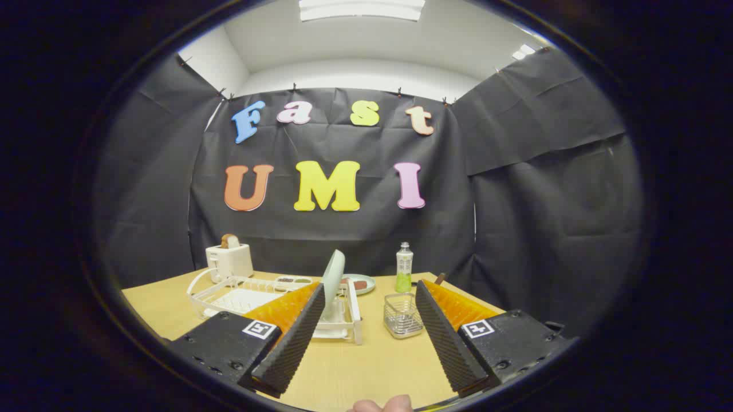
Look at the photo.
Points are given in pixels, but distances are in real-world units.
The segment joining the spot at pixel <353, 126> and the spot at pixel <251, 249> has a length of 987 mm.
Between the spot at pixel <251, 249> and the spot at pixel <351, 106>, the greater distance from the camera belongs to the spot at pixel <351, 106>.
The depth of the spot at pixel <279, 186> is 870 mm.
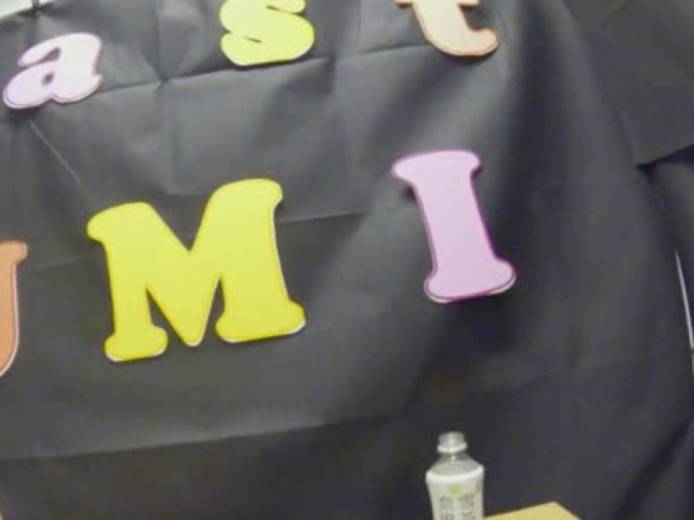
The segment joining the spot at pixel <173, 457> and the spot at pixel <663, 340> has a length of 894 mm.
The depth of the spot at pixel <555, 15> is 1003 mm.
